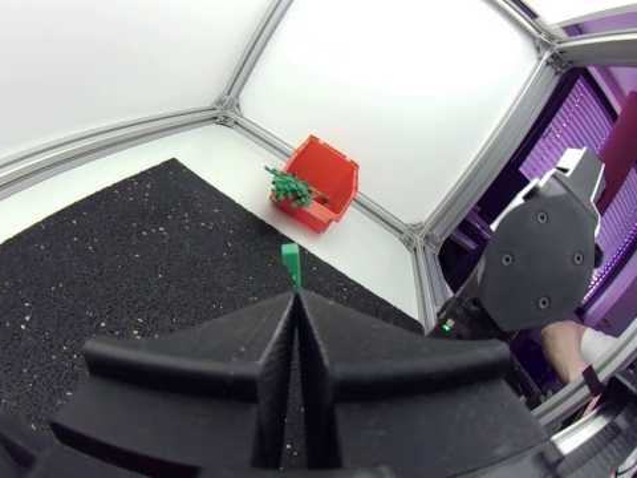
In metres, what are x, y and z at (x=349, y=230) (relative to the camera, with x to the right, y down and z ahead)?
(0.076, -0.020, 0.728)

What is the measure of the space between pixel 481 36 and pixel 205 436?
93.2 cm

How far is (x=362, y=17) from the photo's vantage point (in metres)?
0.642

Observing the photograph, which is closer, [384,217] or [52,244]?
[52,244]

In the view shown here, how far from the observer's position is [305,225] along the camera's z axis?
0.616m

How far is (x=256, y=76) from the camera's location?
0.764 metres

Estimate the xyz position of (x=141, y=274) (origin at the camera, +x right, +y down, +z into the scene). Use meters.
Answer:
(-0.202, 0.044, 0.302)

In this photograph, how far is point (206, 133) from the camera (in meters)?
0.703

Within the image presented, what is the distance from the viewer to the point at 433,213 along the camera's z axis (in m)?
0.850

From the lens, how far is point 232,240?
0.441 meters

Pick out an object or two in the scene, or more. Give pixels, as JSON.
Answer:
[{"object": "green cable tie", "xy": [291, 266]}]

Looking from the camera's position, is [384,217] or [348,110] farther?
[384,217]

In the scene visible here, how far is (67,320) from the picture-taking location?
0.205 metres

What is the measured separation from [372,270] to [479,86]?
1.915 feet

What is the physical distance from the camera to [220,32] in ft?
1.815

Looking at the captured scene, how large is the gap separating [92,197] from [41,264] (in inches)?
5.51

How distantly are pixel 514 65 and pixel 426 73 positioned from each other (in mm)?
280

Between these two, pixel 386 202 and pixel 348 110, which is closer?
pixel 348 110
